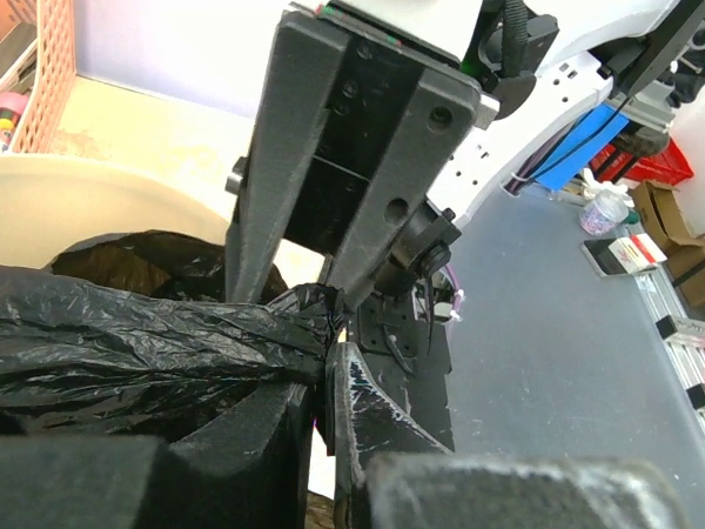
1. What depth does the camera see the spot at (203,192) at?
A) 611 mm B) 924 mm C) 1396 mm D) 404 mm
A
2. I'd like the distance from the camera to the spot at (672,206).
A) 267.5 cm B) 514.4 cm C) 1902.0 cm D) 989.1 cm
A
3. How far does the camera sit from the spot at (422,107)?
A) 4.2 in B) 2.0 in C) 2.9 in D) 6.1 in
D
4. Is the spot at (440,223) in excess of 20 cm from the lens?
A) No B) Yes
B
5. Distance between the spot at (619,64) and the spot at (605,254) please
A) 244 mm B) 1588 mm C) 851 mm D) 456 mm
D
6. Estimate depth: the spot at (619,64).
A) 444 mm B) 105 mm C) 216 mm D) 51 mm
A
